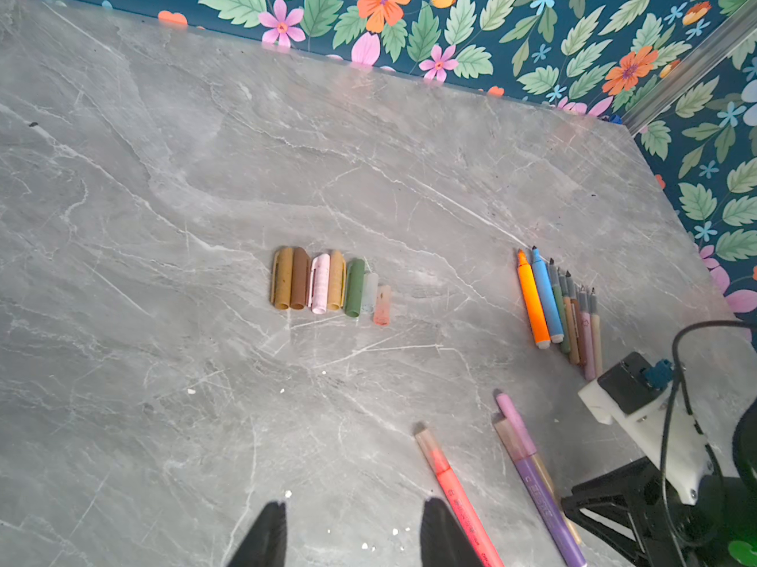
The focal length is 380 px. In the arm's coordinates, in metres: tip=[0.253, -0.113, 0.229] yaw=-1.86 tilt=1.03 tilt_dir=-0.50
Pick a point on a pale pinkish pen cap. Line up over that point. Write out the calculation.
Pale pinkish pen cap: at (512, 414)
Where the gripper would land: (249, 537)
Gap right in the picture: about 0.237 m
Gap up in the picture: about 0.097 m
Picture right, in the arm's axes = (cos(yaw), sin(yaw)) = (cos(-1.86), sin(-1.86)) = (-0.285, -0.958)
Picture up, in the arm's axes = (-sin(yaw), cos(yaw)) = (0.958, -0.285)
Move = gap right * picture right + gap up * picture up = 0.237 * (-0.285, -0.958) + 0.097 * (0.958, -0.285) = (0.025, -0.255) m
New position = tip + move = (0.253, -0.113) + (0.025, -0.255) = (0.278, -0.368) m
Distance to move = sqrt(0.025^2 + (-0.255)^2) = 0.256 m
Lined up before moving (within 0.02 m)? 0.256 >= 0.02, so no
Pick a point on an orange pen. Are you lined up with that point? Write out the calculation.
Orange pen: at (530, 294)
Where the gripper would land: (249, 537)
Gap right in the picture: about 0.294 m
Gap up in the picture: about 0.232 m
Picture right, in the arm's axes = (cos(yaw), sin(yaw)) = (cos(-1.86), sin(-1.86)) = (-0.285, -0.958)
Picture up, in the arm's axes = (-sin(yaw), cos(yaw)) = (0.958, -0.285)
Move = gap right * picture right + gap up * picture up = 0.294 * (-0.285, -0.958) + 0.232 * (0.958, -0.285) = (0.138, -0.348) m
New position = tip + move = (0.253, -0.113) + (0.138, -0.348) = (0.391, -0.461) m
Distance to move = sqrt(0.138^2 + (-0.348)^2) = 0.374 m
Lined up (within 0.02 m)? 0.374 >= 0.02, so no
